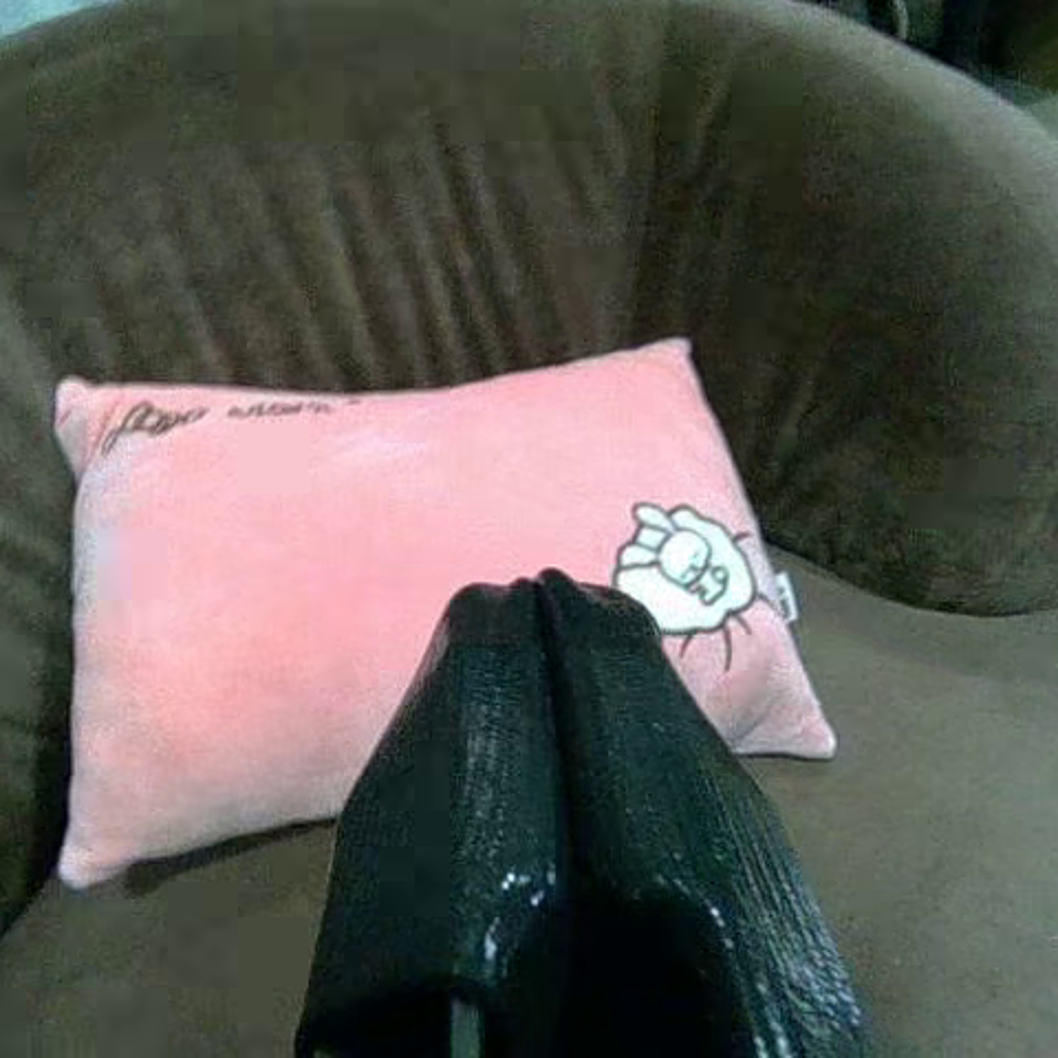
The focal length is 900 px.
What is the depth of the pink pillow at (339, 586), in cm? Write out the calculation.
Real size: about 36.9 cm
Endpoints: (75, 632), (750, 515)
Apparent size = sqrt((750 - 75)^2 + (632 - 515)^2) = 685 px
Distance = focal length * real size / apparent size = 900 * 36.9 / 685 = 48.5 cm
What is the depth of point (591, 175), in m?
0.569
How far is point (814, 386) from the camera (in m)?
0.558
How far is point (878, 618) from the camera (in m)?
0.582
